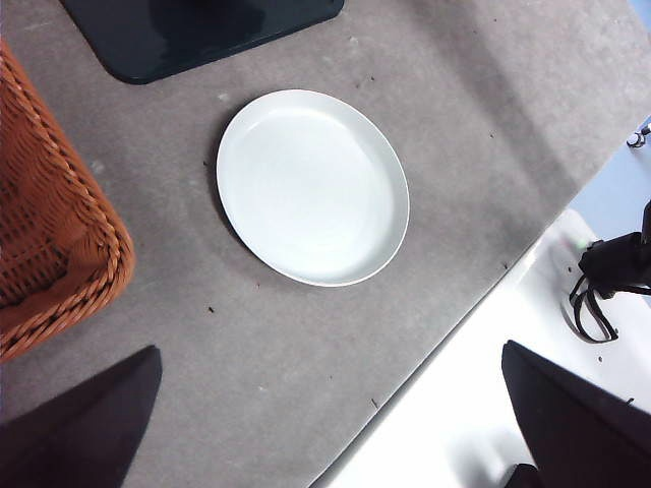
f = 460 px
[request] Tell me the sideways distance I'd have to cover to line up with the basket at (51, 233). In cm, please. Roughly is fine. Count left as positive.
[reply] 19
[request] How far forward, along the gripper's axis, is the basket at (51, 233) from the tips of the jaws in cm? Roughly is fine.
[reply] 19
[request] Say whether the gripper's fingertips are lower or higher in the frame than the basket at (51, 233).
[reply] lower
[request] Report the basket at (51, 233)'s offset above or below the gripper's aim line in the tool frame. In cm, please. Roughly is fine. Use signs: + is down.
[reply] 3
